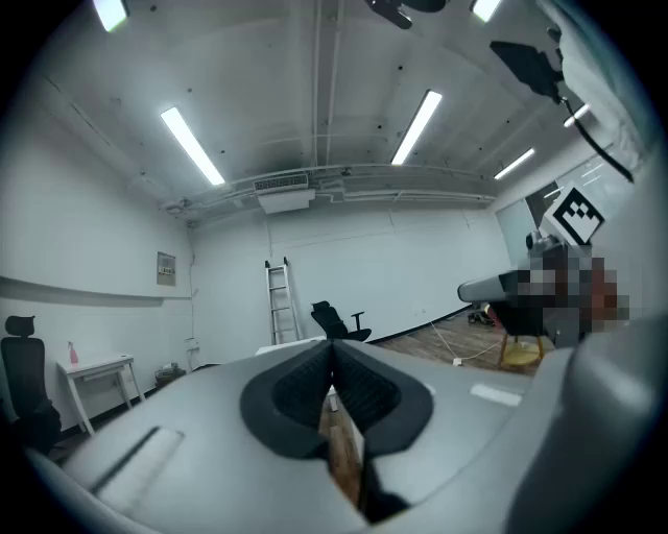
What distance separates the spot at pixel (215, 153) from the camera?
1.605m.
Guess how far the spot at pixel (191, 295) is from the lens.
2.276m.
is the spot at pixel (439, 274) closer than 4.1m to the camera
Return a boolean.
True
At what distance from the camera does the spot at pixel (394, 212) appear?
3.005m.
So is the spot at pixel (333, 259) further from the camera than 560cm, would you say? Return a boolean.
False
